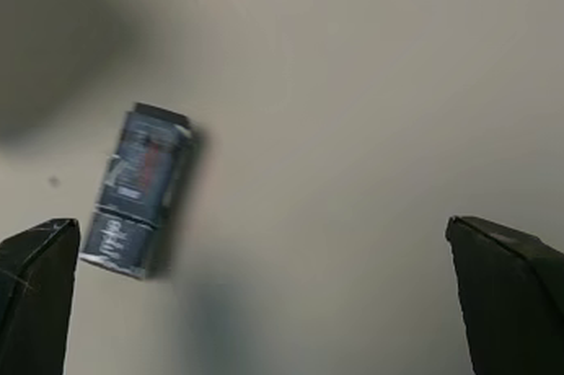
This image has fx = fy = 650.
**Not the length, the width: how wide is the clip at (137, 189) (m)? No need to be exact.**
0.02 m

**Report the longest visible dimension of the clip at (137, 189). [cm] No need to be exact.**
4 cm

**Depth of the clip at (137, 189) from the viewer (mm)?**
165 mm

